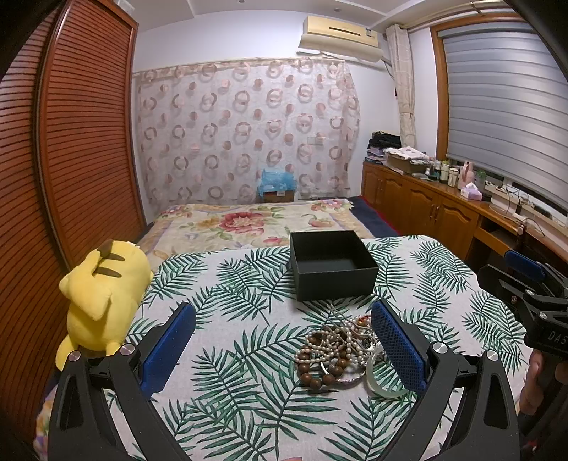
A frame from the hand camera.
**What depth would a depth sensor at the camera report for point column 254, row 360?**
0.24 meters.

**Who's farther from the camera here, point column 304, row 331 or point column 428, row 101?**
Point column 428, row 101.

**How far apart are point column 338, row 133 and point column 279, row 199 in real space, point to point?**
0.95 meters.

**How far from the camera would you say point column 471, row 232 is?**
0.99 meters.

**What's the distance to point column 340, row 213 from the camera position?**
1.43 meters.

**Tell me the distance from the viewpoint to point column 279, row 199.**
2.02 meters.

